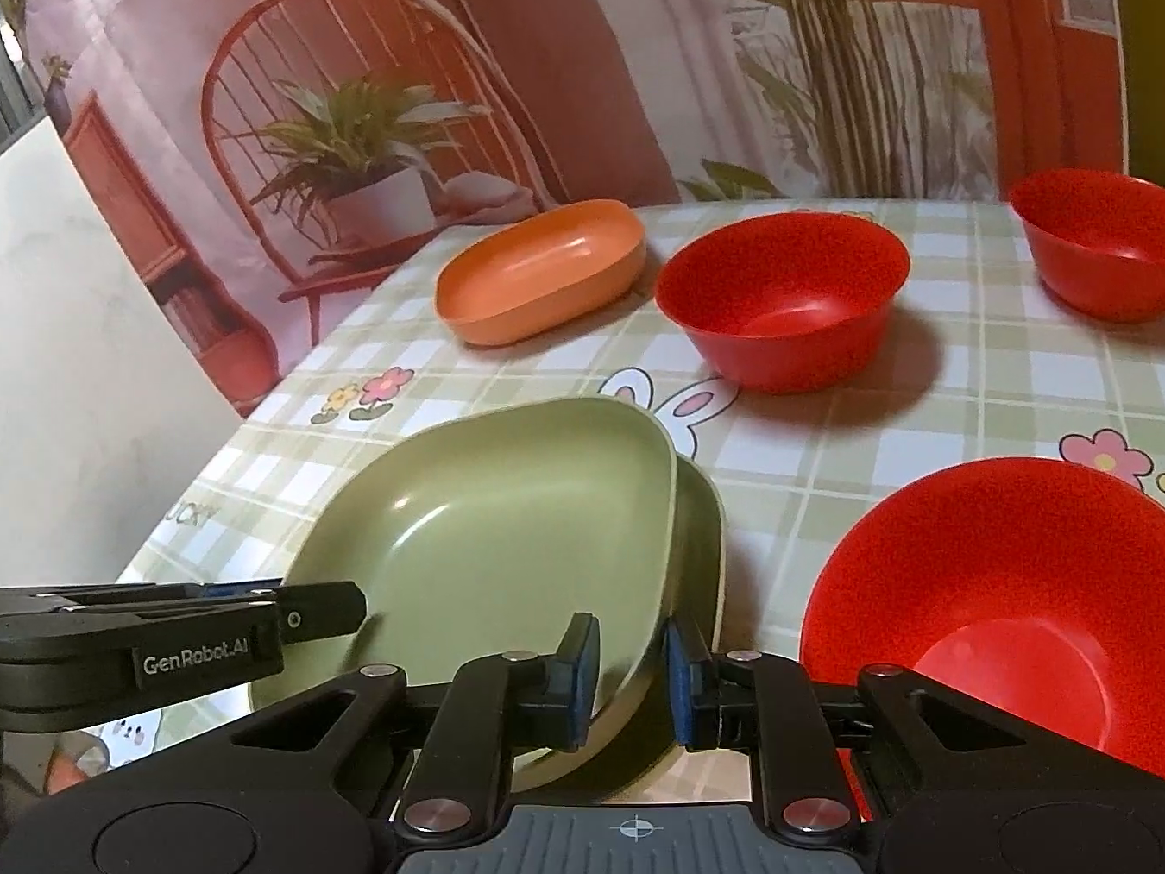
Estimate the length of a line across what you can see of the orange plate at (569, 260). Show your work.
Real size ≈ 14.8 cm
Edge pixels: (438, 316), (643, 230)
Size in the image = √((643 − 438)² + (316 − 230)²) = 222 px
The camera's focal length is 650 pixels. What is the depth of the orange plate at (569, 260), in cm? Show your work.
Depth = focal length × real size / size in the image = 650 × 14.8 / 222 = 43.3 cm
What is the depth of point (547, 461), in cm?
21.9
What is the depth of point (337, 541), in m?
0.213
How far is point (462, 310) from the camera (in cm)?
43.0
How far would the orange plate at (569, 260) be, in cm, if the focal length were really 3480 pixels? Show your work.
Depth = focal length × real size / size in the image = 3480 × 14.8 / 222 = 232.0 cm
